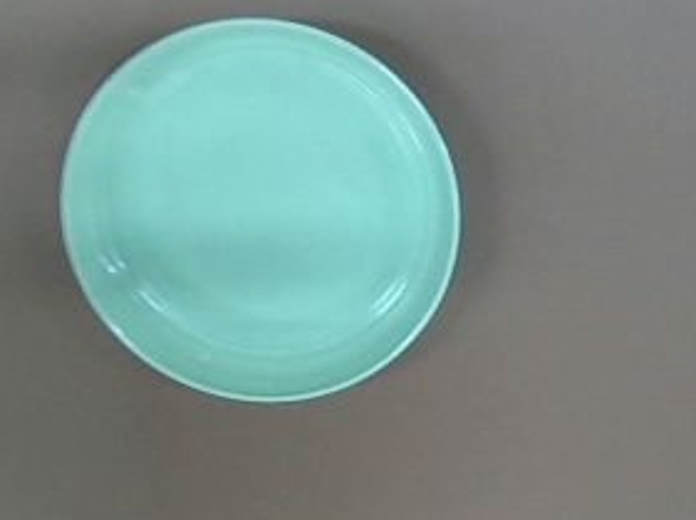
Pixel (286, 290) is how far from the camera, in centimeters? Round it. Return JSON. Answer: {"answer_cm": 52}
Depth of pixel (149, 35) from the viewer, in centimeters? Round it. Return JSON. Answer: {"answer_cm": 48}
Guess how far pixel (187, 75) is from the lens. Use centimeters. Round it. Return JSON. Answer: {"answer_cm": 48}
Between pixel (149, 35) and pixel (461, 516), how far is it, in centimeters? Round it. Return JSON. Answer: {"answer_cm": 32}
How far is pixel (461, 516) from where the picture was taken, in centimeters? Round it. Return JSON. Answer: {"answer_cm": 56}
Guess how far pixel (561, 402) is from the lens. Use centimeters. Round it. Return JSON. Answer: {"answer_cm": 53}
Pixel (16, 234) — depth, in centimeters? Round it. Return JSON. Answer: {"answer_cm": 52}
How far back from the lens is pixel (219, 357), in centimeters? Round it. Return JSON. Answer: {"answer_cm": 52}
